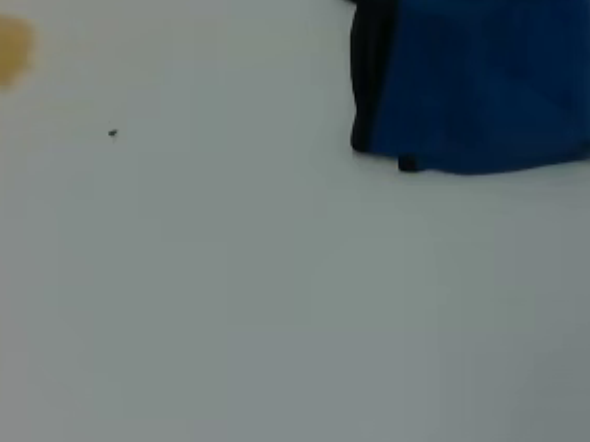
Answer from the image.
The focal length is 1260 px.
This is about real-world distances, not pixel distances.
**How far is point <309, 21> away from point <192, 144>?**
3.5 inches

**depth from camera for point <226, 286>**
21.7 inches

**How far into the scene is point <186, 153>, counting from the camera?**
23.1 inches

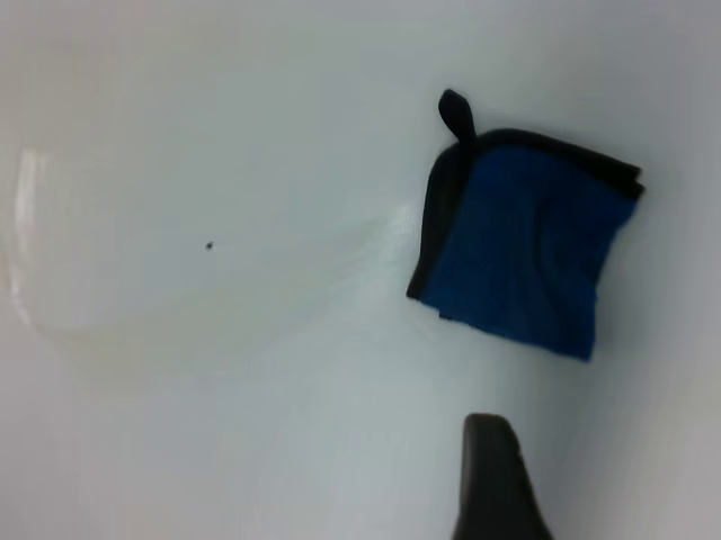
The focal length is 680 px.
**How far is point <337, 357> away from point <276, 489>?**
3.8 inches

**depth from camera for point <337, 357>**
15.7 inches

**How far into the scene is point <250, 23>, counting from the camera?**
14.0 inches

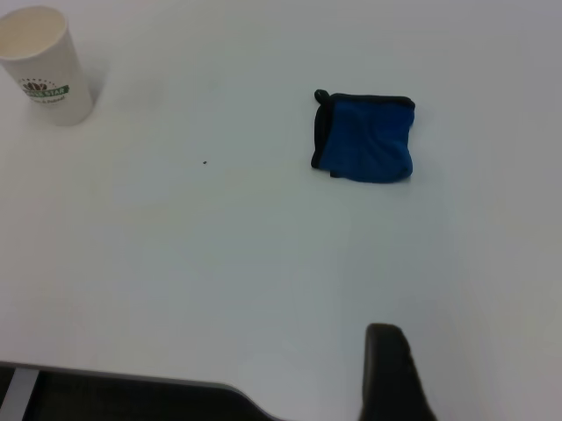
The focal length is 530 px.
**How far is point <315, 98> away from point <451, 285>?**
10.4 inches

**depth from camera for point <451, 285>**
19.9 inches

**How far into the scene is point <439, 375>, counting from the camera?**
18.3 inches

